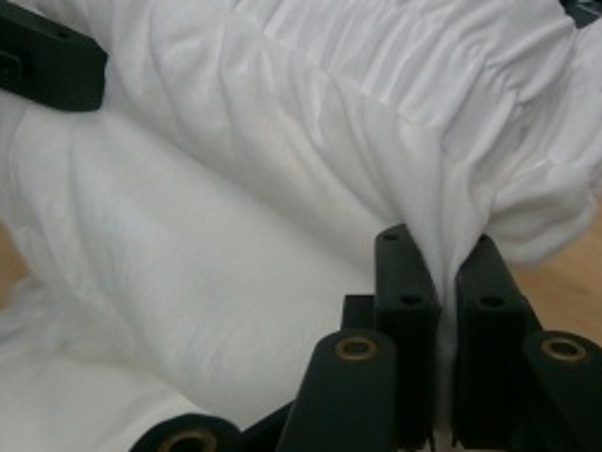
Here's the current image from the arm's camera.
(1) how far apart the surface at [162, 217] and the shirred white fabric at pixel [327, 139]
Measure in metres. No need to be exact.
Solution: 0.06
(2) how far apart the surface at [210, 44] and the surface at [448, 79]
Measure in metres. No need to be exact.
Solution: 0.06
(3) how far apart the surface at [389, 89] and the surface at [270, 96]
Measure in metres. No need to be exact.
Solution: 0.03
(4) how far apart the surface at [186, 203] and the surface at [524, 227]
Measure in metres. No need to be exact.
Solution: 0.09
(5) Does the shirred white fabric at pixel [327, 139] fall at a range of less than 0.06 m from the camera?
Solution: No.
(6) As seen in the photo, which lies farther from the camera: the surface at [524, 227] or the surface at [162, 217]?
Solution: surface at [162, 217]
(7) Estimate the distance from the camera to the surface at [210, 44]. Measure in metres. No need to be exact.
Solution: 0.13
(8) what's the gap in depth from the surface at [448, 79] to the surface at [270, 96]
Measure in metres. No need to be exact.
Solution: 0.02
